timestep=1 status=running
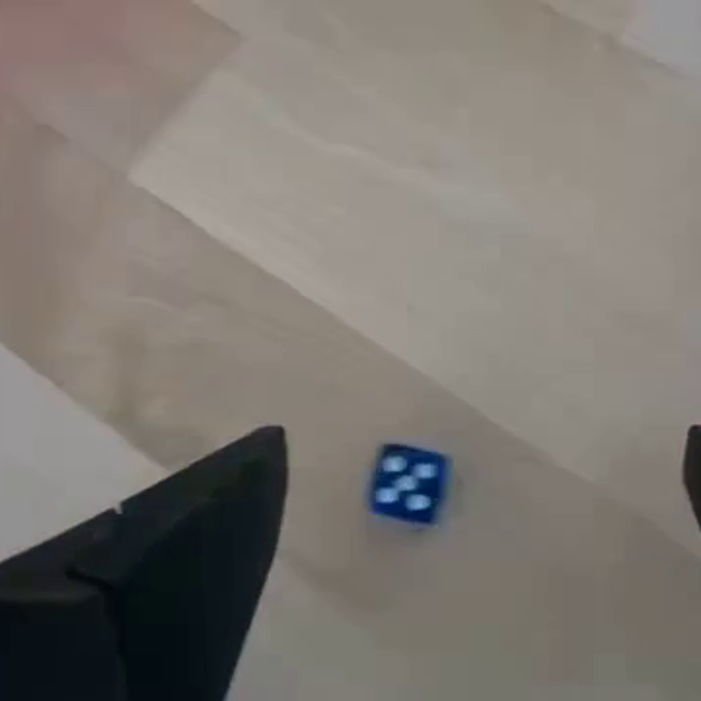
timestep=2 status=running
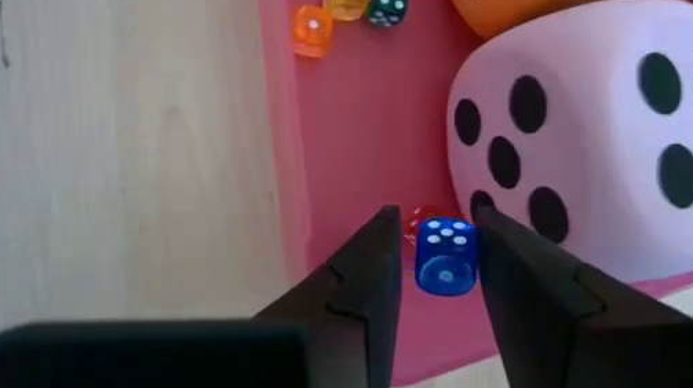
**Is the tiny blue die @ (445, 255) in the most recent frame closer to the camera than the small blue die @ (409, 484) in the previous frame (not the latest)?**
Yes.

